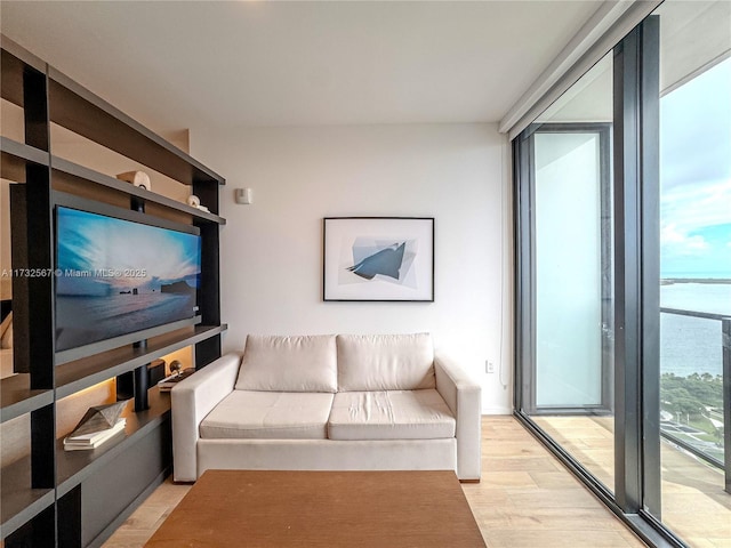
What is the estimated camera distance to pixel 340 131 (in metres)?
3.21

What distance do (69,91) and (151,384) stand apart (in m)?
2.03

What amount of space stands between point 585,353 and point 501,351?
3.02ft

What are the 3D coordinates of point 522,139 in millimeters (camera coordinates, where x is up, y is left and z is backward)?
(1155, -1351, -3111)

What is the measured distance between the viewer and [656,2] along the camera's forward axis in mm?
1582

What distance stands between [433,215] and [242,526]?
2636mm

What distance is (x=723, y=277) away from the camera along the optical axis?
4.60ft

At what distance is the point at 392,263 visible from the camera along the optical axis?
3.20m

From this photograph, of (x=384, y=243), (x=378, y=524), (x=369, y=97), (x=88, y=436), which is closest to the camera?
(x=378, y=524)

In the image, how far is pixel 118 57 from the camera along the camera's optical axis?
2.17 meters

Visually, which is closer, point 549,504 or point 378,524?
point 378,524

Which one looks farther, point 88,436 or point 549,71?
point 549,71

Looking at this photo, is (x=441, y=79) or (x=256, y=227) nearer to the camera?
(x=441, y=79)

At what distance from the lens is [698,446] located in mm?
1532

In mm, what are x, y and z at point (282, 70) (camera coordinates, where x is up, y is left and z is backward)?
(1310, 532, -2324)

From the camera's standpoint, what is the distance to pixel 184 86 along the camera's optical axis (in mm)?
2520

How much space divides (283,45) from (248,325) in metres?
2.22

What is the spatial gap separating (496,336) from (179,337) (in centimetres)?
258

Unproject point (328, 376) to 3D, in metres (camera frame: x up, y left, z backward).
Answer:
(-0.79, 0.29, -2.79)

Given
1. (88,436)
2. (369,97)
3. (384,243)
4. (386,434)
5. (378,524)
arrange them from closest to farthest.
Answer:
(378,524), (88,436), (386,434), (369,97), (384,243)

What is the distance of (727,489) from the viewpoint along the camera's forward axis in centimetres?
145

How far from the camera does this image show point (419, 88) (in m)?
2.57

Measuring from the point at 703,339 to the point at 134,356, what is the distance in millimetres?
2740
